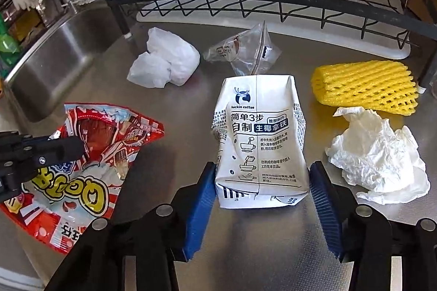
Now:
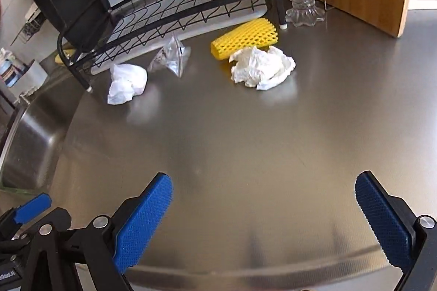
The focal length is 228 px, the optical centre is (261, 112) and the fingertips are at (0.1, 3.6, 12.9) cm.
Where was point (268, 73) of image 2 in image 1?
[389, 187]
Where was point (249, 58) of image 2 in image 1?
[373, 139]
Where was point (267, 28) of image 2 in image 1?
[409, 90]
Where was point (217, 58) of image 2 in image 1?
[318, 97]
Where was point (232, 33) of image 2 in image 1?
[358, 71]
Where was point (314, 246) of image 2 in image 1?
out of view
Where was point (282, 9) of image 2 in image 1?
[434, 66]
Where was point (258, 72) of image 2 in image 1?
[377, 177]
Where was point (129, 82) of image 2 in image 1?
[167, 64]
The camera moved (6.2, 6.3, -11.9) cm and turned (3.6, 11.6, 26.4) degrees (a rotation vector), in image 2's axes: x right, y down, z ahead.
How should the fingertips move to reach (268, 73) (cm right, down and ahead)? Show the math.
Same point in image 1: (389, 187)
Lens distortion: too large to triangulate
Depth by eye ≈ 25.4 cm
Right of the camera = (x - centre x) × depth / focal length = (268 - 261) × 25.4 / 228 = 0.8 cm
Down from the camera = (y - centre y) × depth / focal length = (73 - 112) × 25.4 / 228 = -4.3 cm
From the fingertips = (right, down, depth) - fingertips = (0.8, -4.3, 25.4) - (0.1, 3.6, 12.9) = (0.7, -7.9, 12.5) cm
Between the fingers? no
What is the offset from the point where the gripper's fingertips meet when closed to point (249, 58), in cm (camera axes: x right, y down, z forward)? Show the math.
Same point in image 1: (373, 139)
Lens distortion: too large to triangulate
Depth by eye ≈ 26.6 cm
Right of the camera ≈ -1.5 cm
Down from the camera ≈ -6.5 cm
From the fingertips = (right, down, depth) - fingertips = (-1.5, -6.5, 26.6) - (0.1, 3.6, 12.9) = (-1.6, -10.1, 13.7) cm
Between the fingers? no
